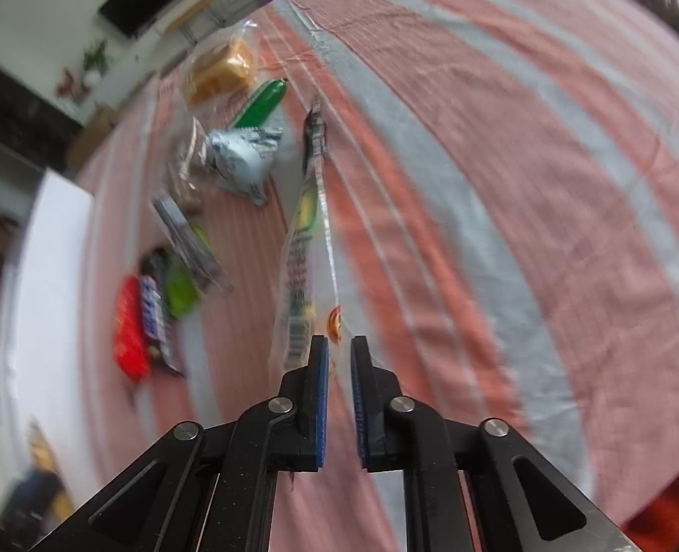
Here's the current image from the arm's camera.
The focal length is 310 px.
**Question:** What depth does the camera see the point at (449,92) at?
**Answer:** Approximately 167 mm

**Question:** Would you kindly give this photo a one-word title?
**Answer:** Packets

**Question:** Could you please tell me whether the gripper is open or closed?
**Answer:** Slightly open, nearly closed

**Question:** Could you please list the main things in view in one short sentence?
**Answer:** A black gripper, a long clear plastic package, several small wrapped packets, a green object and a bagged orange-brown item are on or over a striped cloth.

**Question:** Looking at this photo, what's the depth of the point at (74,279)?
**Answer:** Approximately 282 mm

